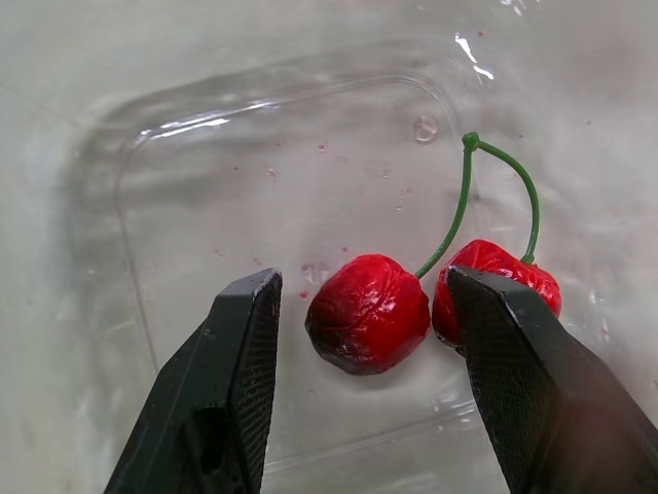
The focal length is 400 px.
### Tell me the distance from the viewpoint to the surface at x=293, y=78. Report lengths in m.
It's about 0.117 metres away.

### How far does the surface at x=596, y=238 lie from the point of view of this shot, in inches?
4.6 inches from the camera.

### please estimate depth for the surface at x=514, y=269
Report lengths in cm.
11.0 centimetres or so.

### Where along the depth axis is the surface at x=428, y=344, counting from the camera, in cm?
Depth: 10.9 centimetres.

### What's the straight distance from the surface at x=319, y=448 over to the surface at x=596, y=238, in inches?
About 3.9 inches apart.

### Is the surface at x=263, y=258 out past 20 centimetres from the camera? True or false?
false

